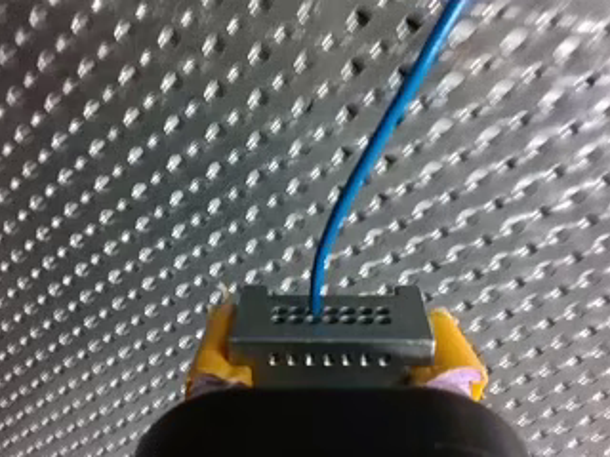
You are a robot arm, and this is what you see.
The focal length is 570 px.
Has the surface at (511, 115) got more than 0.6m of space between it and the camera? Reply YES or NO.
NO
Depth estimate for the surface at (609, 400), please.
around 0.296m
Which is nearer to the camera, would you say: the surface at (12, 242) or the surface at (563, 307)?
the surface at (563, 307)
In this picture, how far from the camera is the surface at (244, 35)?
around 0.242m
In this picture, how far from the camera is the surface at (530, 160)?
around 0.241m
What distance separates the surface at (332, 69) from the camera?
around 0.240m
